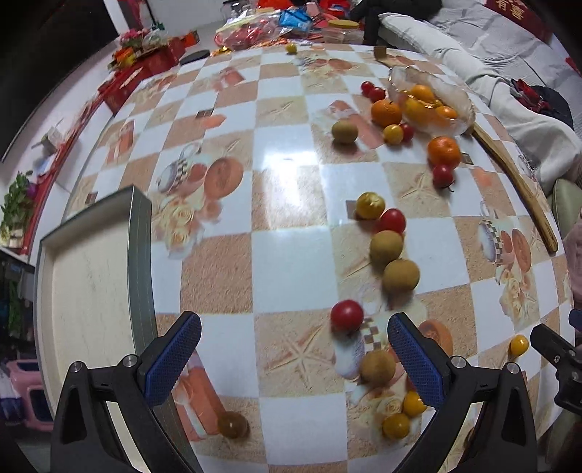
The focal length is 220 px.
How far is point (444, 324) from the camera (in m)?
0.147
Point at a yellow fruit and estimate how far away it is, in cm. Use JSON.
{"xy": [413, 406], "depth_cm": 11.5}
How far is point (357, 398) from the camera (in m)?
0.135
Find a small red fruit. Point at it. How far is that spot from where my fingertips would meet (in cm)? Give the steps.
Where the fingertips would meet: pixel (293, 307), depth ≈ 13.1 cm
Small red fruit: pixel (346, 316), depth ≈ 13.9 cm
Forward = object depth - fingertip depth = 13.9 - 13.1 = 0.8 cm
Right of the fingertips ≈ 3.5 cm
Down from the fingertips ≈ 0.9 cm
Straight-line distance = √(forward² + right² + down²) = √(0.8² + 3.5² + 0.9²) = 3.7 cm
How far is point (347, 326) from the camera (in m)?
0.139
